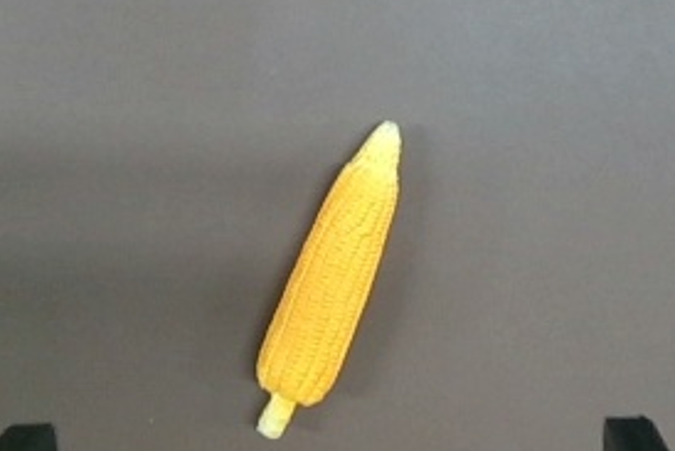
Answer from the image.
What's the camera depth reading for the corn located at (311, 324) in cm? Round it.
around 58 cm
How long do you think the corn located at (311, 324) is in cm? Round it.
around 21 cm
For a two-finger grasp, how wide is the corn located at (311, 324) in cm? Round it.
around 5 cm
